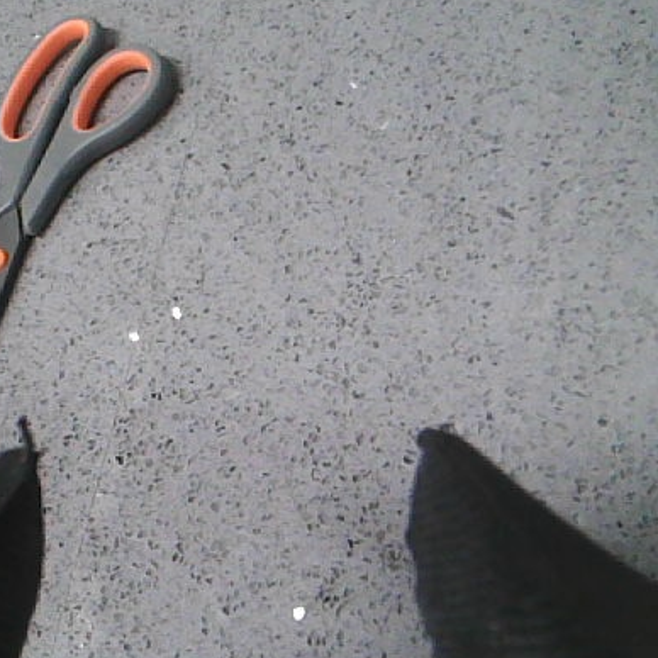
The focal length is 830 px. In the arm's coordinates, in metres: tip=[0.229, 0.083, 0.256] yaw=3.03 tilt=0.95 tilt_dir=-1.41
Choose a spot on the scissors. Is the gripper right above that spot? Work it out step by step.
Scissors: at (43, 158)
Where the gripper would land: (421, 627)
Offset right in the image ~ -0.126 m
Offset up in the image ~ 0.189 m
Image right, in the arm's axes = (cos(yaw), sin(yaw)) = (cos(3.03), sin(3.03)) = (-0.994, 0.111)
Image up, in the arm's axes = (-sin(yaw), cos(yaw)) = (-0.111, -0.994)
Move = offset right * image right + offset up * image up = -0.126 * (-0.994, 0.111) + 0.189 * (-0.111, -0.994) = (0.104, -0.202) m
New position = tip + move = (0.229, 0.083) + (0.104, -0.202) = (0.333, -0.119) m
Length of the move = sqrt(0.104**2 + (-0.202)**2) = 0.227 m
Lined up (within 0.02 m)? 0.227 >= 0.02, so no
